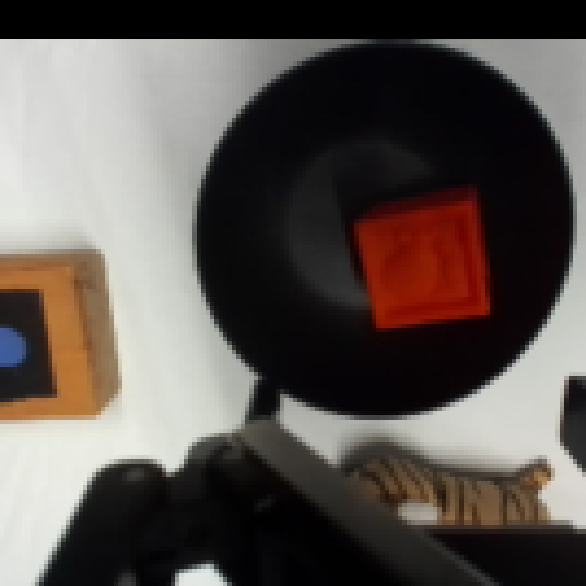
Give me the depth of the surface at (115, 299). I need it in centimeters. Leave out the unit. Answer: 32.1
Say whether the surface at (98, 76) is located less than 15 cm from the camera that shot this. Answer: No
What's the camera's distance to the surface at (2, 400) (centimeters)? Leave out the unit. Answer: 29.7
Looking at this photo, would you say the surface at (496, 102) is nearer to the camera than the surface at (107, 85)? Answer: Yes
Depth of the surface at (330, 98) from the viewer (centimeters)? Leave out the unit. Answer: 27.0
